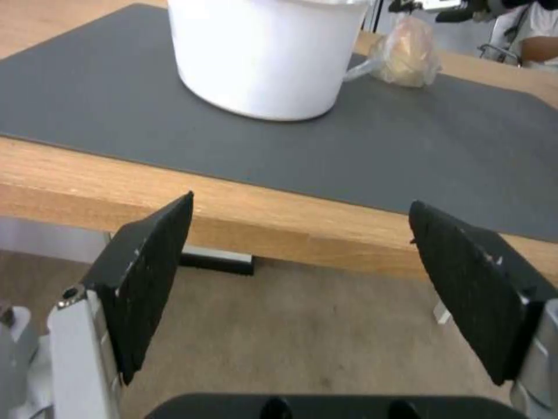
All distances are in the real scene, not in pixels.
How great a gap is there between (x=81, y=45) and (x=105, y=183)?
8.79 inches

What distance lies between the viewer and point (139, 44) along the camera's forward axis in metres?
0.37

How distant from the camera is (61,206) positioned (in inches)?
7.37

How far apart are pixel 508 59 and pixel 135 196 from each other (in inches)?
95.09

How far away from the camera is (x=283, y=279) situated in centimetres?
117.7

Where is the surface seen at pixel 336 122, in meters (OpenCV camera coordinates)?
(0.067, -0.075, 0.315)

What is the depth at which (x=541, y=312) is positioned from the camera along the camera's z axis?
7.4 cm

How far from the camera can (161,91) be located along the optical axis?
0.29 meters

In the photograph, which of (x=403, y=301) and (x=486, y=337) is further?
(x=403, y=301)

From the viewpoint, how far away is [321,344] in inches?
39.82

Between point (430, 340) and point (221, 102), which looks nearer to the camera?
point (221, 102)

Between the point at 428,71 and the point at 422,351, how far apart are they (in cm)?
90.1

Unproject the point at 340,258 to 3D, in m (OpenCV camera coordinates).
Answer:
(0.046, 0.025, 0.207)

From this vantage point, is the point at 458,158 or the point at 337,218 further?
the point at 458,158

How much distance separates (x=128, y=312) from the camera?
0.263ft

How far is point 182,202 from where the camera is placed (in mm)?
117

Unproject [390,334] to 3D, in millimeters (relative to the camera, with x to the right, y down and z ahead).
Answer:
(437, 352, 1083)

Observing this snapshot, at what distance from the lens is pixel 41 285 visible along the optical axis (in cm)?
98.8

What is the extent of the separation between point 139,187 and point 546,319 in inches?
8.28

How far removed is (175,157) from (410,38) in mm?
374

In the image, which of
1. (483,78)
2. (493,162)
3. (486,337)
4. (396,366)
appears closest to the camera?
(486,337)

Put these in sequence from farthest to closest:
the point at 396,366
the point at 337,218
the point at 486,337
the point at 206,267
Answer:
the point at 206,267
the point at 396,366
the point at 337,218
the point at 486,337

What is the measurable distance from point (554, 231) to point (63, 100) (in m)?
0.45
